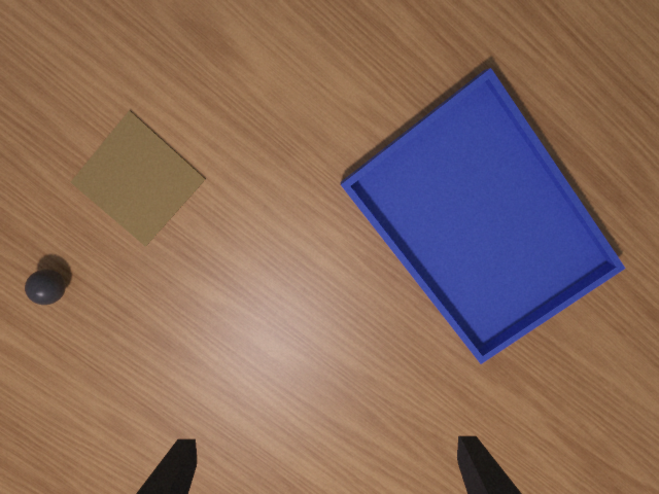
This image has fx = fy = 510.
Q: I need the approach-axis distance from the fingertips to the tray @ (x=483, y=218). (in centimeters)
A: 26.0 centimeters
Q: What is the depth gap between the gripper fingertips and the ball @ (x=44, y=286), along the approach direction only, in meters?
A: 0.246 meters
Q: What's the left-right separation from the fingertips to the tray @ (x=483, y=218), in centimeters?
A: 11.7 centimeters right
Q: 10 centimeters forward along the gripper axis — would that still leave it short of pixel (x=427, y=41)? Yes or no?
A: yes
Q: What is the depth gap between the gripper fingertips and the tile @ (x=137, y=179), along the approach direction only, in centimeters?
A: 26.8 centimeters
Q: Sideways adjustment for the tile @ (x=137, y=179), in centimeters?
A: 13.8 centimeters left
